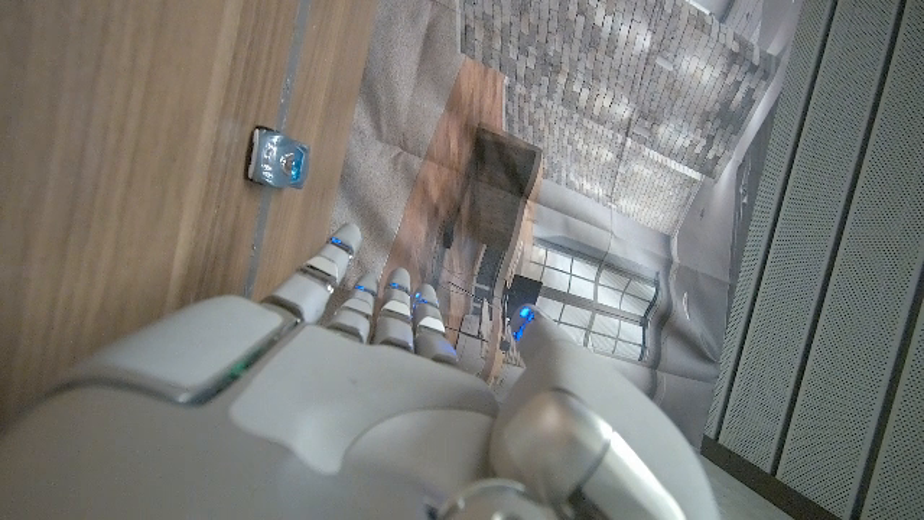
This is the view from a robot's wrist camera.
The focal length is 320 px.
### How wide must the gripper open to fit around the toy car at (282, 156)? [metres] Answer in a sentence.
I'd say 0.030 meters.

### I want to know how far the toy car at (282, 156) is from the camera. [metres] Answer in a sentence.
It's roughly 0.200 meters from the lens.

